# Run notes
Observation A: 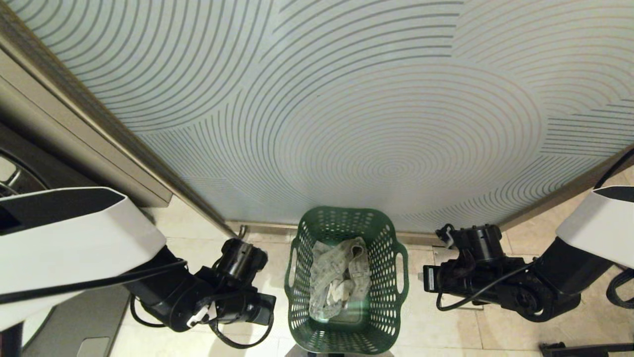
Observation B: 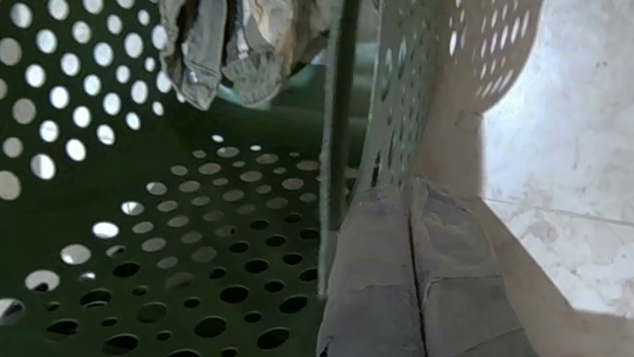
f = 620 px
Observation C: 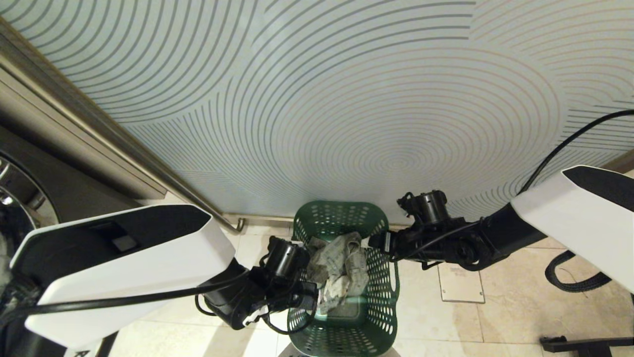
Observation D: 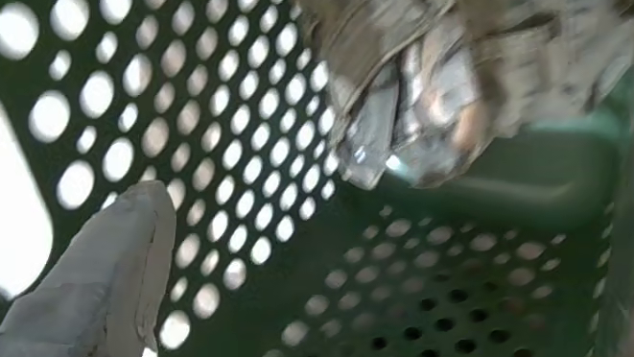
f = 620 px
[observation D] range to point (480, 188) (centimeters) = 48.0
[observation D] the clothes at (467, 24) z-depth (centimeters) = 35.4
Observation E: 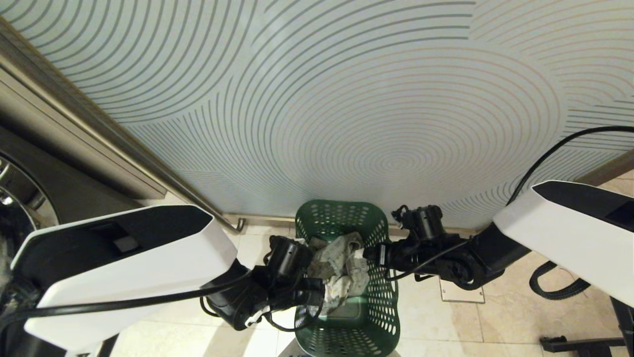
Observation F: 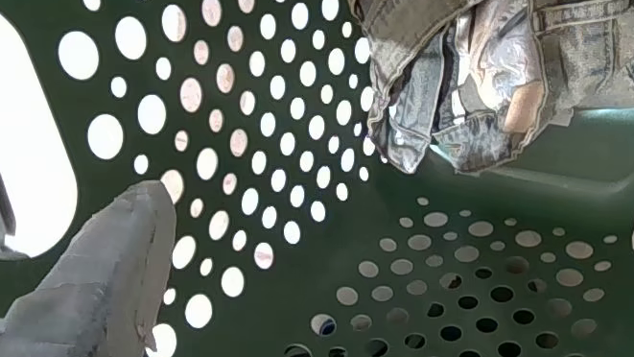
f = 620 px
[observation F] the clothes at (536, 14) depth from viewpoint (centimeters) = 31.0
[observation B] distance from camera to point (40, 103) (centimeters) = 43.3
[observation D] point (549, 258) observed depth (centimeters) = 43.0
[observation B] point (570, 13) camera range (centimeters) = 44.2
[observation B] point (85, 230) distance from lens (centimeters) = 42.8
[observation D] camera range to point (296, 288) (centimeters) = 44.2
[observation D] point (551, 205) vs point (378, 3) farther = point (551, 205)
